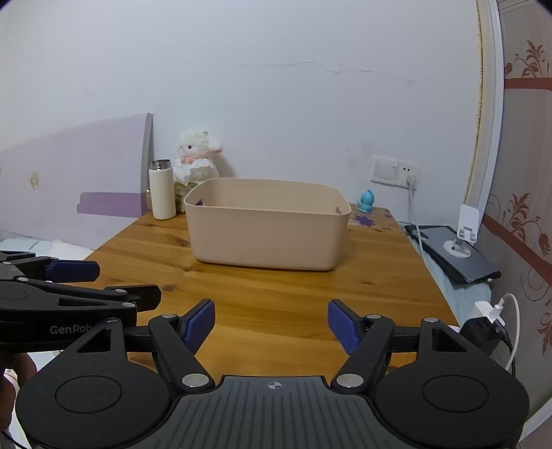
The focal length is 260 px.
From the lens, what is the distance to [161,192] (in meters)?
0.62

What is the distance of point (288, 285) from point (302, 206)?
9.09 inches

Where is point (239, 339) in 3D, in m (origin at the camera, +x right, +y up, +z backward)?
(-0.048, -0.147, -0.312)

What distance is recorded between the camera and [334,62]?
697 millimetres

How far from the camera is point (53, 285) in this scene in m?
0.10

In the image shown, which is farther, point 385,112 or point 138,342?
point 385,112

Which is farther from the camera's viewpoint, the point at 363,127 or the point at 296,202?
the point at 363,127

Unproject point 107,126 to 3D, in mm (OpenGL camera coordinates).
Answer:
(-644, 391, -809)

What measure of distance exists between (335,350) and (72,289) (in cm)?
29.9

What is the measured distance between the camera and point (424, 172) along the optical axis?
787mm

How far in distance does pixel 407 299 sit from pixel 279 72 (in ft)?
2.38

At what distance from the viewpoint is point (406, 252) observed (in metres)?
0.56

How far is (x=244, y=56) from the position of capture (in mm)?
720

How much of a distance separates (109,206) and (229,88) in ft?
2.04

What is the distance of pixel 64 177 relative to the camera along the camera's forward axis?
0.87 meters

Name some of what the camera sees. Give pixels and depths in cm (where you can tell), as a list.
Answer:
- cable (412, 203)
- charger (493, 311): 21.4 cm
- white phone stand (455, 253): 64.3 cm
- small blue figurine (366, 200): 77.6 cm

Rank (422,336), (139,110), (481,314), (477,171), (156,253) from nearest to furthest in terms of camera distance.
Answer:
(422,336) < (481,314) < (156,253) < (477,171) < (139,110)

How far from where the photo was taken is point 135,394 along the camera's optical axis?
0.146 feet
